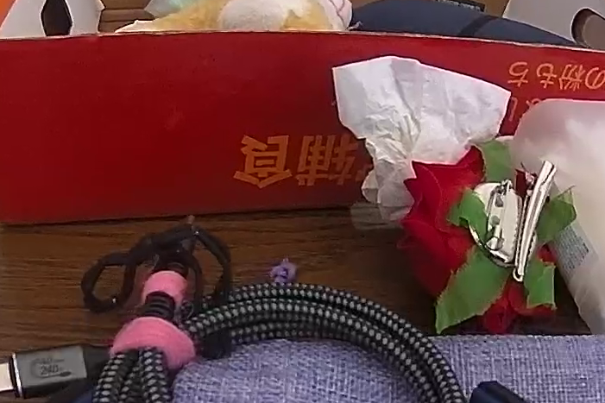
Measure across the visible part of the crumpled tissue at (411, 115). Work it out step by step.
True size ≈ 4.3 cm
Opposite edges: (364, 61), (453, 163)
Size in the image = √((453 − 364)² + (163 − 61)²) = 135 px
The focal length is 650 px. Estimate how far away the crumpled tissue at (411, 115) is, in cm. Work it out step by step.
Distance = focal length × true size / size in the image = 650 × 4.3 / 135 = 20.7 cm
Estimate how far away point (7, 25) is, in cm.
20.6
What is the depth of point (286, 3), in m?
0.213
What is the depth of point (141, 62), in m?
0.186
